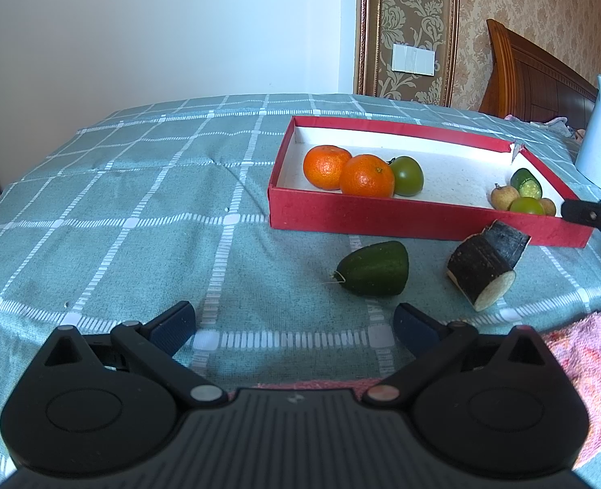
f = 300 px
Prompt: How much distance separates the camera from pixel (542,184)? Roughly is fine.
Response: Maybe 11 inches.

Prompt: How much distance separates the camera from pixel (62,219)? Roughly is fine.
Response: Maybe 9 inches.

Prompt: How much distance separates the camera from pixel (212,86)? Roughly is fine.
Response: Maybe 29 inches.

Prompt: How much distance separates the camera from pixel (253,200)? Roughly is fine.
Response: Maybe 10 inches.

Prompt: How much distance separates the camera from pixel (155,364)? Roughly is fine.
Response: Maybe 3 inches.

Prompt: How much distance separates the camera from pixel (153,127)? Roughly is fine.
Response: Maybe 17 inches.

